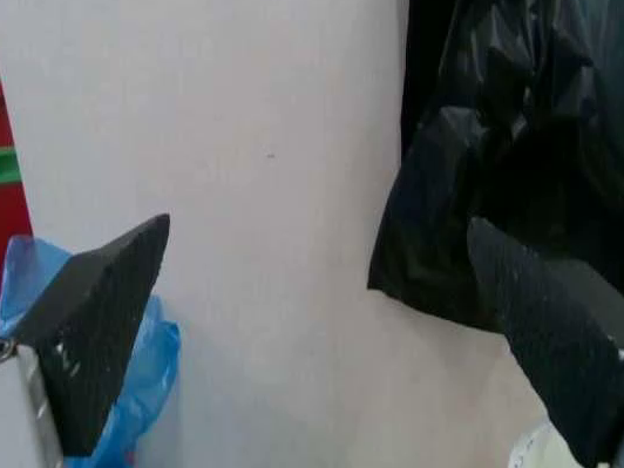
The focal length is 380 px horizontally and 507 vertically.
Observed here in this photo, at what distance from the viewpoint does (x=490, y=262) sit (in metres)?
0.116

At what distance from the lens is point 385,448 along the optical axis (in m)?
0.533

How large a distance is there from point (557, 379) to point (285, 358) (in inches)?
16.39

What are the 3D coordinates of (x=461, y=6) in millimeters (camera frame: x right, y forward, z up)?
(142, 371, 163)

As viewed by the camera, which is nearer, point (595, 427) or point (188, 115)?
point (595, 427)

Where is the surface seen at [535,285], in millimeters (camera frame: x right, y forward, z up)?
(55, 97, -9)

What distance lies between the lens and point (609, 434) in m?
0.080

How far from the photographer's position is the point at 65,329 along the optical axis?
71 mm

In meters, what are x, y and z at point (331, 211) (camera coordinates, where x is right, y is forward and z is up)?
(0.022, 0.454, 0.020)

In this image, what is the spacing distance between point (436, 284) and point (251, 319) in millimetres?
220

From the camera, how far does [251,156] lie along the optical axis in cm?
42.8

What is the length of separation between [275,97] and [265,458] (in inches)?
13.90

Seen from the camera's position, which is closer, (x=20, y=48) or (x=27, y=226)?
(x=20, y=48)

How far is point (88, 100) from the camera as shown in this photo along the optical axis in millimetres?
389

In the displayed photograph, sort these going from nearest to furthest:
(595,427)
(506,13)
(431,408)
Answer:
(595,427), (506,13), (431,408)

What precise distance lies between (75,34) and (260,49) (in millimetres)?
192

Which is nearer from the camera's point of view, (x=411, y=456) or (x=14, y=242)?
(x=14, y=242)

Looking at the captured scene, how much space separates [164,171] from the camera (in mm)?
417

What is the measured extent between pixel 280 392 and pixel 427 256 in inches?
8.93

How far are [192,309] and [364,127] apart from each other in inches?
10.24

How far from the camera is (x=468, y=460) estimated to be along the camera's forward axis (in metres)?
0.555

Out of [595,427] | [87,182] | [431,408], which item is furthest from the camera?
[431,408]

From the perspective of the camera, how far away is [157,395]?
0.424 m
